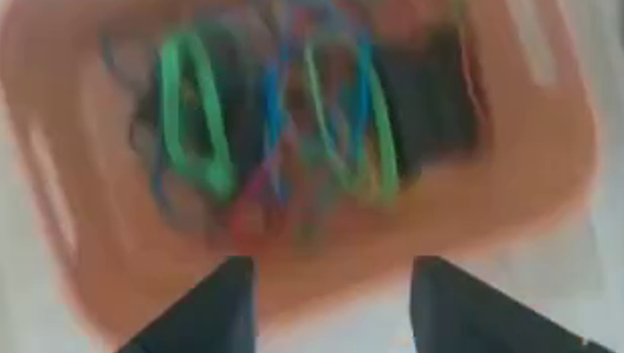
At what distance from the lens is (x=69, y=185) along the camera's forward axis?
292 millimetres

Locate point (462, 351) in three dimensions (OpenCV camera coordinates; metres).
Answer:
(0.019, 0.022, 0.085)

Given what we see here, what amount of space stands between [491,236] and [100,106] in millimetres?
178

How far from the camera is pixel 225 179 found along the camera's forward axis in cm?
28.5

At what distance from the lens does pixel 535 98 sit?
0.916 feet

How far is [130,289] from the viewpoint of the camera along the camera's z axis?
0.29 m

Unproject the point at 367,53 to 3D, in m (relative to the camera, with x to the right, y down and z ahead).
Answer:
(0.025, -0.056, 0.303)

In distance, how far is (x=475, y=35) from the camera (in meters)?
0.30

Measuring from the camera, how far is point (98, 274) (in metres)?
0.29

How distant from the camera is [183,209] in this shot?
0.30 m

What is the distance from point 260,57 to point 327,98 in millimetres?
35

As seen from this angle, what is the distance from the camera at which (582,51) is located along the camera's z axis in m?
0.35

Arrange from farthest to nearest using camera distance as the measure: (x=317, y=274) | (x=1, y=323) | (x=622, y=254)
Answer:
(x=622, y=254), (x=1, y=323), (x=317, y=274)

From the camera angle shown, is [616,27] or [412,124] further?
[616,27]

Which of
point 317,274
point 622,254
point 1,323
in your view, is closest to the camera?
point 317,274

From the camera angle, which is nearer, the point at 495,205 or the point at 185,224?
the point at 495,205

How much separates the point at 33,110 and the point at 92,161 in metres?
0.03

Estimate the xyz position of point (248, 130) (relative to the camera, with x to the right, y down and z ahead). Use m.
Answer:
(-0.028, -0.020, 0.284)

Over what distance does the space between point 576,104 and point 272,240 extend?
0.14 metres

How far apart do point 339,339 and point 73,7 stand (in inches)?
7.88

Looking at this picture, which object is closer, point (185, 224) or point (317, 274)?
point (317, 274)

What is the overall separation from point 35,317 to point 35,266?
0.02m

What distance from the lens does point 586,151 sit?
26.3cm
